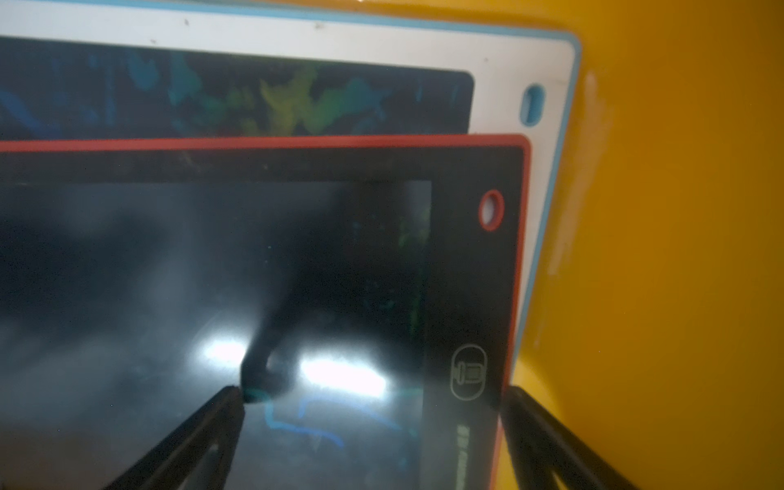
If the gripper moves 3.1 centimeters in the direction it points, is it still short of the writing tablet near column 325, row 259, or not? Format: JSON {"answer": false}
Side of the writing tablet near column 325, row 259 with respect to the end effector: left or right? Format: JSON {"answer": "left"}
